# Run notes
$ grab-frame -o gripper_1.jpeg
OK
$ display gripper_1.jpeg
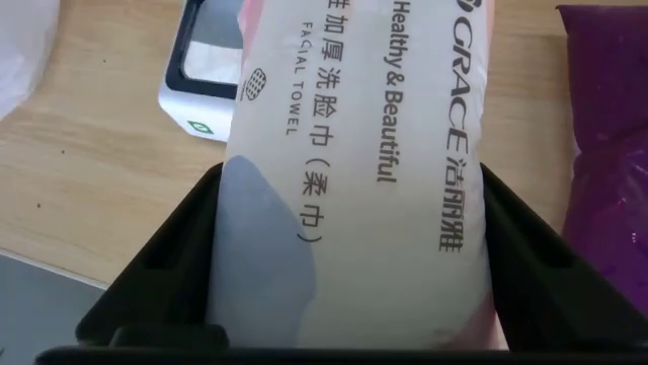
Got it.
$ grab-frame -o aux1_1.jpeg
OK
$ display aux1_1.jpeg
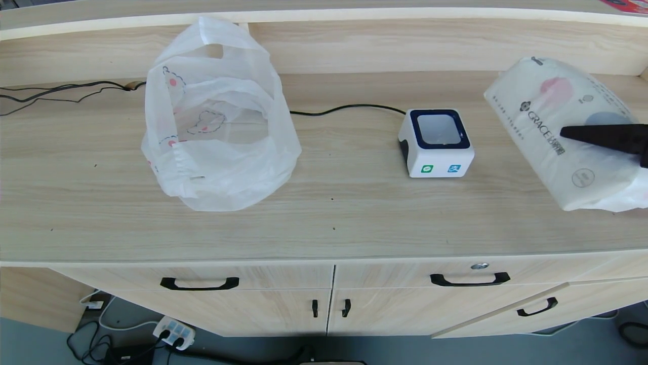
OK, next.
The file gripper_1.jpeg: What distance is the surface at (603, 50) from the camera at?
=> 0.230 m
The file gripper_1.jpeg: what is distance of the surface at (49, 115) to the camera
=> 0.351 m
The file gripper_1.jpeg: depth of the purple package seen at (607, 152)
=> 0.204 m
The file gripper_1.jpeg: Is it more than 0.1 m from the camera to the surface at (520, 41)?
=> yes
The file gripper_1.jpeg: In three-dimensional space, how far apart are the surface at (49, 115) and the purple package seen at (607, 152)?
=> 0.490 m
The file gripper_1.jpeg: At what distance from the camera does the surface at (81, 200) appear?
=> 0.309 m
